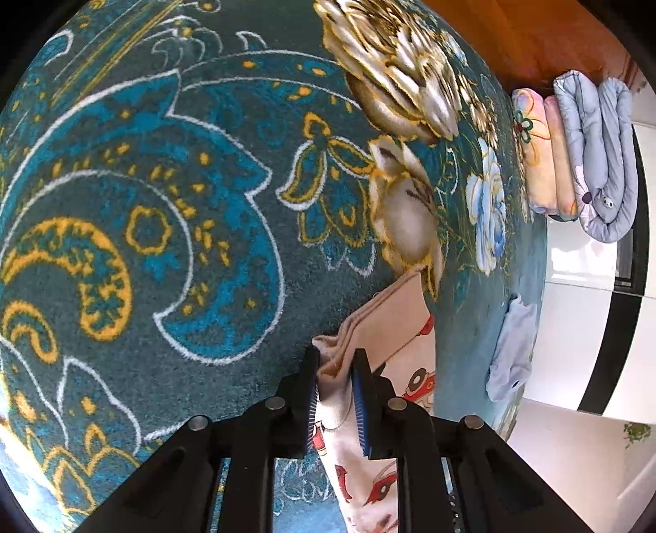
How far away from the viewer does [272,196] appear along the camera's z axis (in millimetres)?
96

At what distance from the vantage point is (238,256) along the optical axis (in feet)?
0.30

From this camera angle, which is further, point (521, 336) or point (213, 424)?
point (521, 336)

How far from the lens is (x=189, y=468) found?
0.05 metres

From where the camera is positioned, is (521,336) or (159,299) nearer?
(159,299)

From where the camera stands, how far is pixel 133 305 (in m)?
0.07

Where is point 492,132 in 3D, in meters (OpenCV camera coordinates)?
(0.257, -0.248, 0.286)

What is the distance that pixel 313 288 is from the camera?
0.12 metres

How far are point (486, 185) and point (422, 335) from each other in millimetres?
258

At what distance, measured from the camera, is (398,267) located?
0.523 ft

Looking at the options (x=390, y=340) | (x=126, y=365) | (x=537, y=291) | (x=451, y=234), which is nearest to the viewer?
(x=126, y=365)

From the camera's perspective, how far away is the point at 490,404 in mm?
438

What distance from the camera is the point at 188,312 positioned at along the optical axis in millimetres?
80

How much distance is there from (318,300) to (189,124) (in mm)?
96

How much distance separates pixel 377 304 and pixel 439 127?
0.577 ft

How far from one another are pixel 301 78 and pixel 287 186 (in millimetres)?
61

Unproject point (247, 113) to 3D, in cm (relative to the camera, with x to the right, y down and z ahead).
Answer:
(-3.5, -7.1, 8.1)

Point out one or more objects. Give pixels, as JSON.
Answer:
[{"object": "orange wooden headboard", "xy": [512, 37]}]
